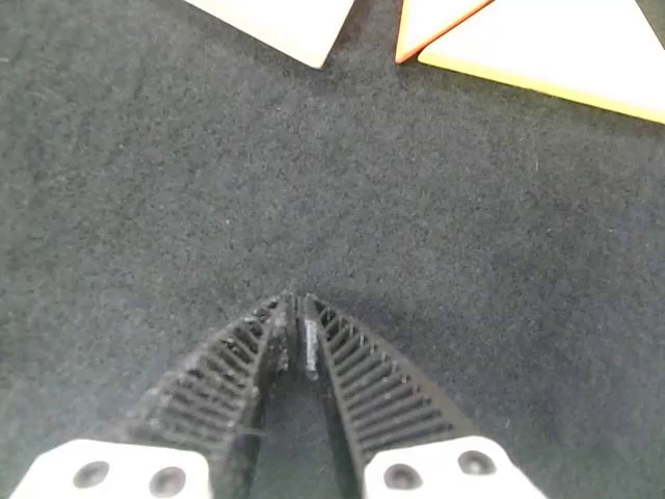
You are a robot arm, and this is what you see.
<question>Can you tell me whether pixel (536, 105) or pixel (38, 381) is closer to the camera?</question>
<answer>pixel (38, 381)</answer>
<question>Which lies at a shorter distance from the camera: pixel (229, 417) or pixel (453, 315)?</question>
<answer>pixel (229, 417)</answer>
<question>i need the depth for pixel (313, 319)
(Unit: meters)</question>
<answer>0.122</answer>
<question>Does pixel (640, 30) fall at a range of less than 0.086 m from the camera?</question>
<answer>Nope</answer>
<question>So how far away from us is pixel (318, 67) in this picture in meters?</question>
<answer>0.140</answer>
